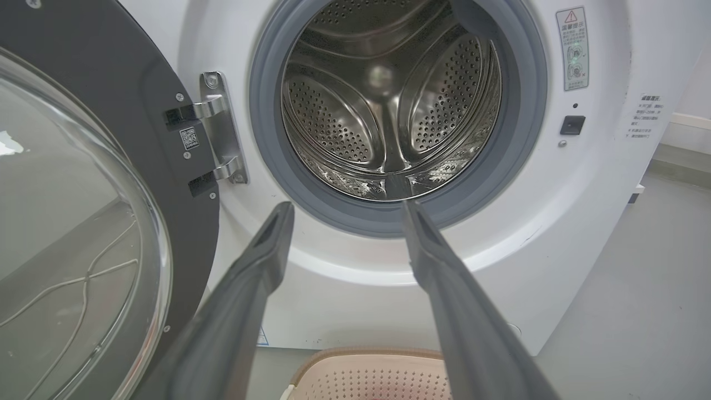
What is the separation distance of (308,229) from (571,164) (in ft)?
1.194

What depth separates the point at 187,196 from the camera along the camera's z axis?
0.294m

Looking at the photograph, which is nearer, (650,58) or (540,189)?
(650,58)

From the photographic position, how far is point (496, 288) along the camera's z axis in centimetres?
42.6

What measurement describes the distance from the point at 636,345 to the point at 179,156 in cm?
90.5

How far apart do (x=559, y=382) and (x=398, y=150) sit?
1.987ft

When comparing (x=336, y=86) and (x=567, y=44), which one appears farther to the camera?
(x=336, y=86)

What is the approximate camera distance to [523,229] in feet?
1.252

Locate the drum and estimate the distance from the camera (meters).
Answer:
(389, 100), 0.684 meters

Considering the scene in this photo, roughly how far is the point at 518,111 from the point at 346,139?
1.610 ft

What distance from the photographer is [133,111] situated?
0.762ft

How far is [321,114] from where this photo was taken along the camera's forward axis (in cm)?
72.3

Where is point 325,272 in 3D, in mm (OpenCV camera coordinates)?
(-43, 129, 440)

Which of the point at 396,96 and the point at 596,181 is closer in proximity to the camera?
the point at 596,181

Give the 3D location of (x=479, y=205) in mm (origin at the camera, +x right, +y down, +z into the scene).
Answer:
(173, 18, 372)

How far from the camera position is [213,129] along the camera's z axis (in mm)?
338

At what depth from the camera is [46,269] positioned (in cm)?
20.9

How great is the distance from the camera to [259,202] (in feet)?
1.312
